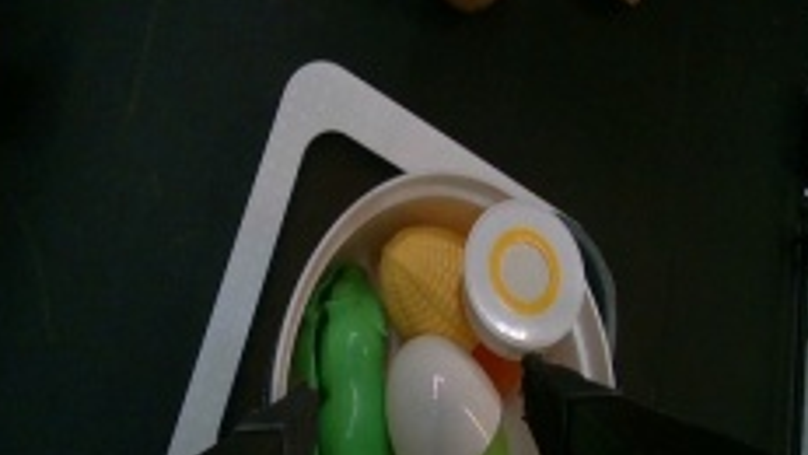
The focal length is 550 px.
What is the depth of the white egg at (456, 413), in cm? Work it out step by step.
True size ≈ 3.7 cm
Edge pixels: (390, 413), (498, 413)
Size in the image = 498 - 390 = 108 px
Depth = focal length × true size / size in the image = 550 × 3.7 / 108 = 18.8 cm
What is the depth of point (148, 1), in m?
0.236
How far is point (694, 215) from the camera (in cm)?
32.2
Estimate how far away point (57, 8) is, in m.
0.225
